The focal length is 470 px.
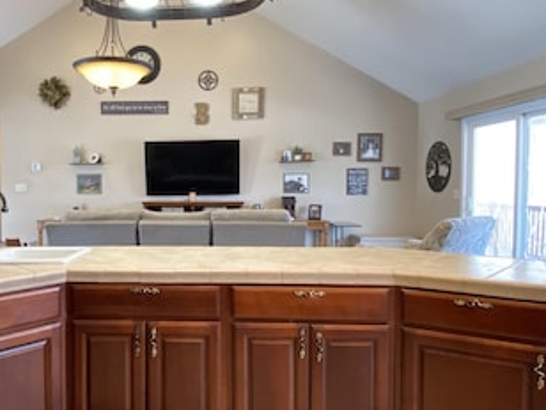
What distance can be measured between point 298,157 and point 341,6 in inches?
83.9

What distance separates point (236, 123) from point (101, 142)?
78.0 inches

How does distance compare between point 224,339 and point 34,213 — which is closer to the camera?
point 224,339

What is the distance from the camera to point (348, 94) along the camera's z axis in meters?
6.89

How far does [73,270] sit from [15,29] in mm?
5645

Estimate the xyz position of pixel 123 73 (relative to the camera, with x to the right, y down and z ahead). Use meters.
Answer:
(-1.11, -0.96, 3.23)

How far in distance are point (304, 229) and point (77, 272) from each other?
2.52 metres

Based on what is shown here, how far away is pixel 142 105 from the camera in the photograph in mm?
6462

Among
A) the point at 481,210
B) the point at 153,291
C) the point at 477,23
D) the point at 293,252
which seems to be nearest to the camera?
the point at 153,291

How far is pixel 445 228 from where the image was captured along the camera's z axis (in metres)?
3.94

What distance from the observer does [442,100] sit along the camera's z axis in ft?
21.3

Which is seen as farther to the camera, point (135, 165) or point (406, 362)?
point (135, 165)

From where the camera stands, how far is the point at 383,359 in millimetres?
2023

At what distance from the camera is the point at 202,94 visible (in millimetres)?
6604

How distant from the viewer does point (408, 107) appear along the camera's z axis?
704cm

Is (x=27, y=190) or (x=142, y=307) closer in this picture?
(x=142, y=307)

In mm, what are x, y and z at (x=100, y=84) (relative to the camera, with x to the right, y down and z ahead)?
(-1321, -913, 3304)

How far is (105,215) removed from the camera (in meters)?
3.94

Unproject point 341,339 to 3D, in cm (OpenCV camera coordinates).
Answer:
(25, 54, 199)

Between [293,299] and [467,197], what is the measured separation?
15.5ft

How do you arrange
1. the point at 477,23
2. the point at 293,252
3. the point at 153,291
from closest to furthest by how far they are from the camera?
the point at 153,291 < the point at 293,252 < the point at 477,23

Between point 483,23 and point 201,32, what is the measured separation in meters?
3.57

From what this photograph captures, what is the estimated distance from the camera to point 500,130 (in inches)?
219
